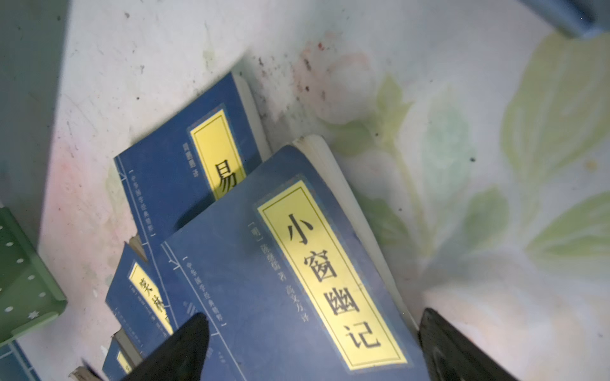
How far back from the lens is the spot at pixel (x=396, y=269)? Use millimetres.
~112 millimeters
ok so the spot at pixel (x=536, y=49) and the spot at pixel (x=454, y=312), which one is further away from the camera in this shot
the spot at pixel (x=454, y=312)
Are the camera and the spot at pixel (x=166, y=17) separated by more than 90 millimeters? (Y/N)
Y
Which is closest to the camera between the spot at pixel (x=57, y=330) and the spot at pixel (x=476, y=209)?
the spot at pixel (x=476, y=209)
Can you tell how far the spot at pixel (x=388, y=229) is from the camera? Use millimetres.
~109 millimeters
